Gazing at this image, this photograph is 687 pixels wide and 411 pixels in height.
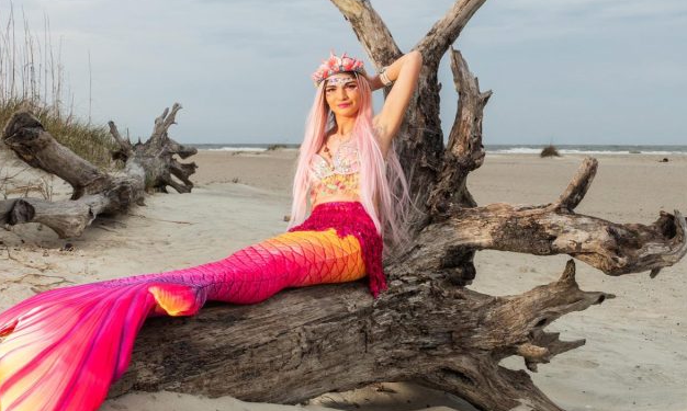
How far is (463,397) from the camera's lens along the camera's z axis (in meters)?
4.39

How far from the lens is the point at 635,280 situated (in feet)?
27.0

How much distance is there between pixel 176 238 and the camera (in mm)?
7874

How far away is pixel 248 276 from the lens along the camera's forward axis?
11.9ft

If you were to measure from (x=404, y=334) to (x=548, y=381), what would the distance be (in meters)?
1.51

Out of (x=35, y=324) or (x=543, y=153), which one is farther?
(x=543, y=153)

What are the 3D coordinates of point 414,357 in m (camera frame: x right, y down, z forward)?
(0.37, 0.81, 4.23)

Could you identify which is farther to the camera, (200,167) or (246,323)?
(200,167)

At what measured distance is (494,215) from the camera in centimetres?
446

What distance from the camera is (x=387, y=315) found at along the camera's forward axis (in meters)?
4.12

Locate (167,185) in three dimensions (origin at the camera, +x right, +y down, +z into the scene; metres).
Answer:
(-2.48, -0.28, 11.16)

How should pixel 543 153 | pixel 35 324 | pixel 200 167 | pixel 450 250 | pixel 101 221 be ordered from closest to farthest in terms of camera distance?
pixel 35 324 < pixel 450 250 < pixel 101 221 < pixel 200 167 < pixel 543 153

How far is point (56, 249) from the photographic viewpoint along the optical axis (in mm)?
6622

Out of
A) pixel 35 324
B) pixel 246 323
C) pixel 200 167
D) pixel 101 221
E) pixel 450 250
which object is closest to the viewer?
pixel 35 324

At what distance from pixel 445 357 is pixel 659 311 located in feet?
11.6

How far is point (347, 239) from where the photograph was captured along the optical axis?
4029 millimetres

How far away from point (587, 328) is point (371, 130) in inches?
125

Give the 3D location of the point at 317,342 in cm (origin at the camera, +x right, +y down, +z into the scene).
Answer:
(-12, 66, 384)

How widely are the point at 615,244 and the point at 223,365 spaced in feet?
6.91

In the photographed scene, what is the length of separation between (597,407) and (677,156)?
101 feet

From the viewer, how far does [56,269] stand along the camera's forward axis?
236 inches

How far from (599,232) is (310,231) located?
4.94 ft

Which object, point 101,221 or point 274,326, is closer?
point 274,326
